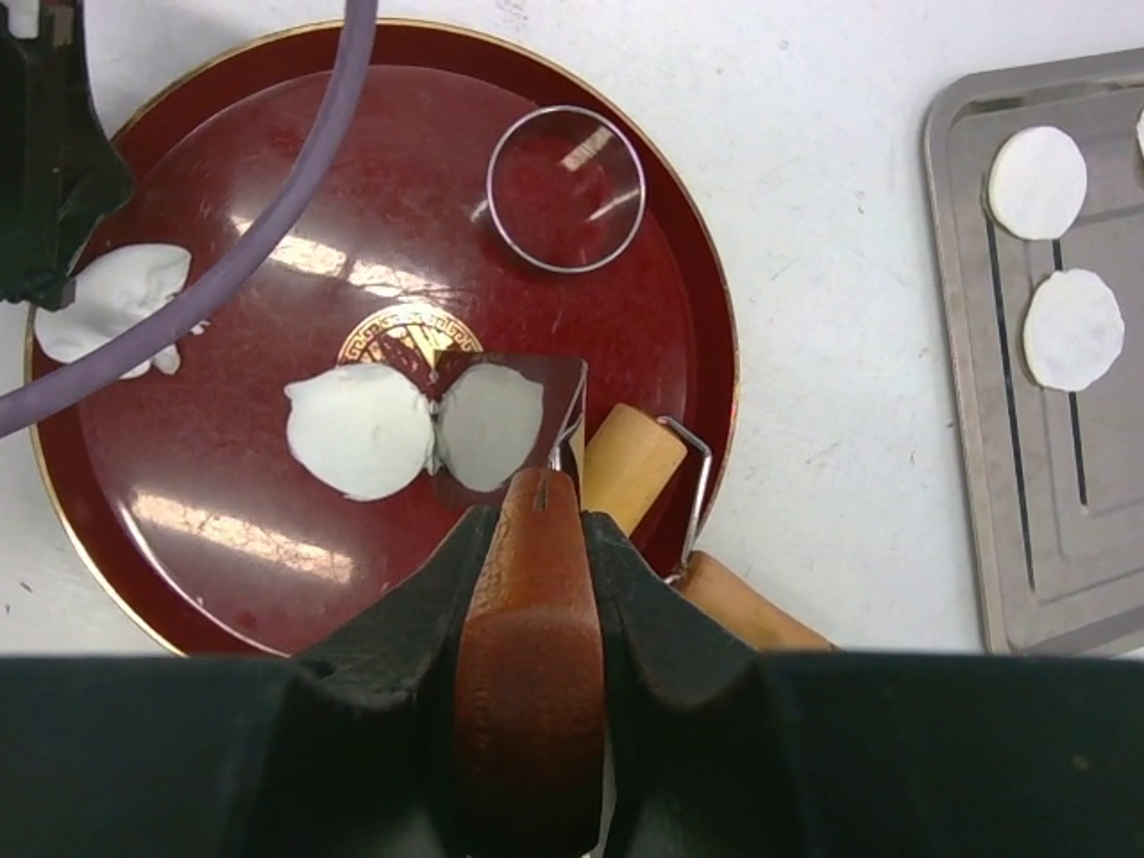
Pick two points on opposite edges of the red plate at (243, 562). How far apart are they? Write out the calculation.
Physical span ≈ 29.3 cm
Opposite edges: (45, 473), (676, 181)
Span in the image = √((676 - 45)² + (473 - 181)²) = 695 px
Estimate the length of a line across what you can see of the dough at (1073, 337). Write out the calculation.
Physical span ≈ 6.9 cm
Opposite edges: (1073, 270), (1073, 390)
Span in the image = 390 - 270 = 120 px
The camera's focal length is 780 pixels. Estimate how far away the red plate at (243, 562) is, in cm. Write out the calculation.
Distance from the camera = focal length · physical span / span in the image = 780 · 29.3 / 695 = 32.9 cm
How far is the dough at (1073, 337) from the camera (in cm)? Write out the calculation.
Distance from the camera = focal length · physical span / span in the image = 780 · 6.9 / 120 = 44.9 cm
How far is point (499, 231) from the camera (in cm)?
32.8
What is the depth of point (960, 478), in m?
0.441
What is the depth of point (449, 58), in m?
0.337
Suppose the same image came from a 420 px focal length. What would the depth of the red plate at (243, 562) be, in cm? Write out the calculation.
Distance from the camera = focal length · physical span / span in the image = 420 · 29.3 / 695 = 17.7 cm
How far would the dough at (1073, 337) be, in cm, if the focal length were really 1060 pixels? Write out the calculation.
Distance from the camera = focal length · physical span / span in the image = 1060 · 6.9 / 120 = 61.0 cm
